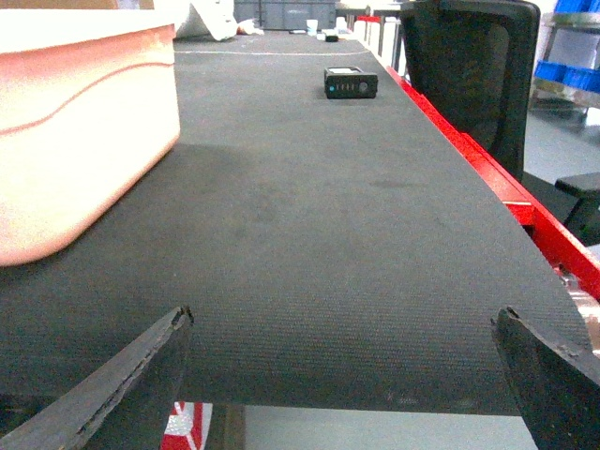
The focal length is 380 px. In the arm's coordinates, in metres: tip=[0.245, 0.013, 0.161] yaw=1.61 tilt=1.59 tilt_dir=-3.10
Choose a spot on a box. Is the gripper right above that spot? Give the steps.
Box: at (76, 123)
Where the gripper would land: below the image
Gap right in the image ≈ -0.169 m
Gap up in the image ≈ 0.181 m
Image right, in the arm's axes = (cos(yaw), sin(yaw)) = (cos(1.61), sin(1.61)) = (-0.039, 0.999)
Image up, in the arm's axes = (-sin(yaw), cos(yaw)) = (-0.999, -0.039)
Move = gap right * image right + gap up * image up = -0.169 * (-0.039, 0.999) + 0.181 * (-0.999, -0.039) = (-0.174, -0.176) m
Goal = tip + move = (0.245, 0.013) + (-0.174, -0.176) = (0.071, -0.163) m
Length of the move = sqrt((-0.174)^2 + (-0.176)^2) = 0.247 m
Lined up (within 0.02 m)? 0.247 >= 0.02, so no
